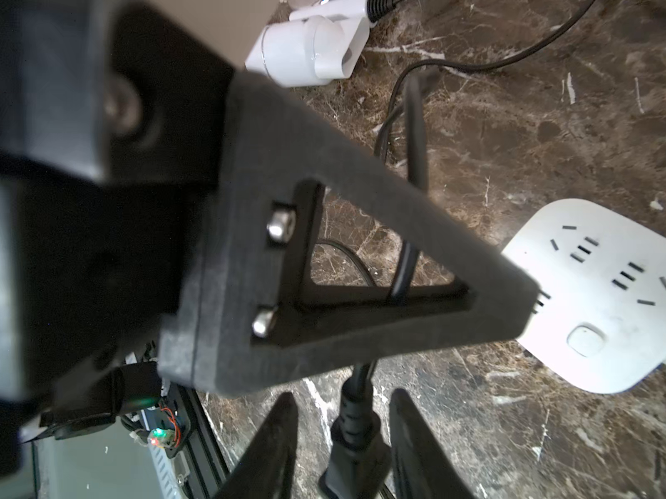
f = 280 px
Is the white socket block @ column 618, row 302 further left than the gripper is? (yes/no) no
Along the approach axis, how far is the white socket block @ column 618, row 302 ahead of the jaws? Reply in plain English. Moving straight along its axis, the tool tip reaches the level of the white socket block @ column 618, row 302 after 7.7 centimeters.
